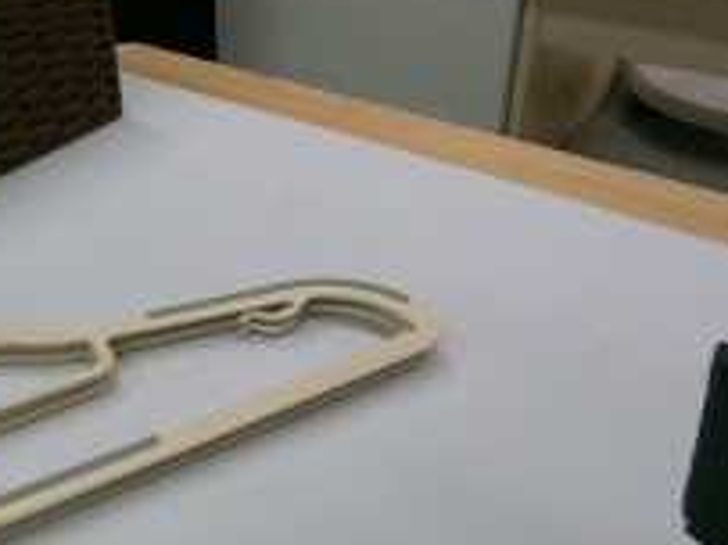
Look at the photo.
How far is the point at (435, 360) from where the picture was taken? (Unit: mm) 350
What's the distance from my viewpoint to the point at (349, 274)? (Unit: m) 0.402
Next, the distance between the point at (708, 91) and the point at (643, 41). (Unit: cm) 47.6
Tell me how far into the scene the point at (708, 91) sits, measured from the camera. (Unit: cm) 184.5
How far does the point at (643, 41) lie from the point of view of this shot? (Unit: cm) 144.9
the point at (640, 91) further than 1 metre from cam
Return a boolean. True
